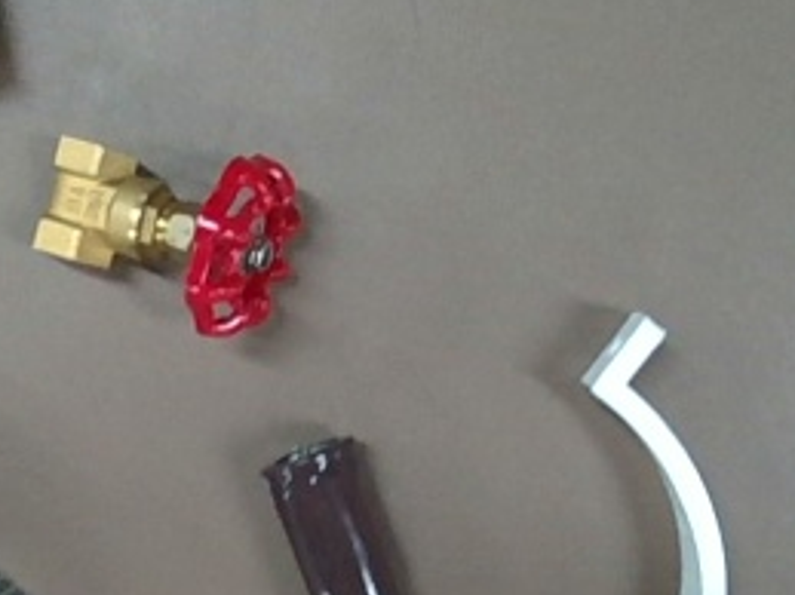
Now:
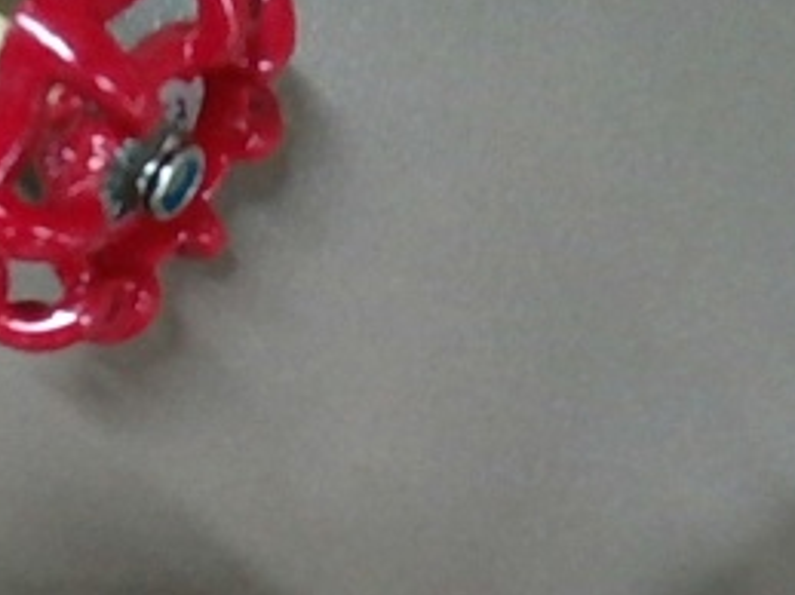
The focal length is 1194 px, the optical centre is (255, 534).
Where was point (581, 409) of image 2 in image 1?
[466, 295]
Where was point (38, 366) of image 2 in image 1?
[229, 344]
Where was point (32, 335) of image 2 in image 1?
[226, 330]
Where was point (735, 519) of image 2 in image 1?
[550, 323]
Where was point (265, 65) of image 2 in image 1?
[287, 199]
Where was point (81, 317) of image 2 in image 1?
[242, 318]
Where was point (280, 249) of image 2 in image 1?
[315, 265]
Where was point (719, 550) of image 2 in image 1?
[547, 339]
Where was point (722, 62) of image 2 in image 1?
[481, 129]
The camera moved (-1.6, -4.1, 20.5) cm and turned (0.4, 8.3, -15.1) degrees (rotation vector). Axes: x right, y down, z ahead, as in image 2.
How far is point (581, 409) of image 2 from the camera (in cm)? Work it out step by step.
Same point in image 1: (466, 295)
Lens distortion: small
Without the rotation = (466, 295) rotated by (-0.4, -8.3, 15.1) degrees = (345, 347)
Parallax in x = 345 − 581 = -236 px
Pixels from centre = 345 − 255 = 90 px
Depth = (focal length × move right − pixels from centre × move ahead) ÷ parallax = (1194 × (-1.6) − 90 × 20.5) ÷ (-236) = (-1910.4 − 1845) ÷ (-236) = -3755.4 ÷ (-236) = 15.9 cm
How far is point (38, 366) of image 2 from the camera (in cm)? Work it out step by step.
Same point in image 1: (229, 344)
Lens distortion: small
Without the rotation = (229, 344) rotated by (-0.4, -8.3, 15.1) degrees = (107, 327)
Parallax in x = 107 − 38 = 69 px
Pixels from centre = 107 − 255 = -148 px
Depth = (focal length × move right − pixels from centre × move ahead) ÷ parallax = (1194 × (-1.6) − (-148) × 20.5) ÷ 69 = (-1910.4 − (-3034)) ÷ 69 = 1123.6 ÷ 69 = 16.3 cm
